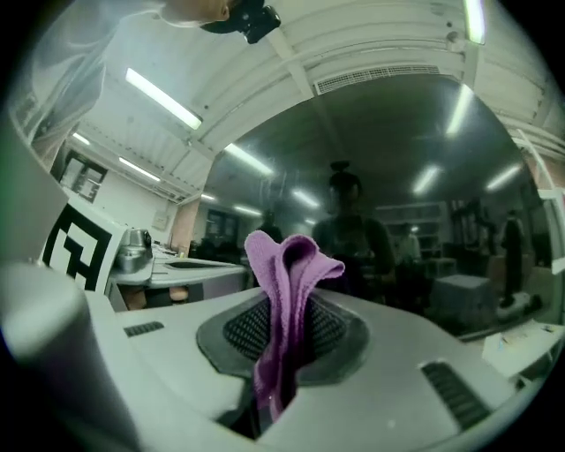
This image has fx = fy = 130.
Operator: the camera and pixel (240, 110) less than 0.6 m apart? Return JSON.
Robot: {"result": false}
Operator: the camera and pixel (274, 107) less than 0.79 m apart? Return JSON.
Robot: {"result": false}
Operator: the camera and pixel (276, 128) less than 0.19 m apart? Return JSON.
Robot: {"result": false}
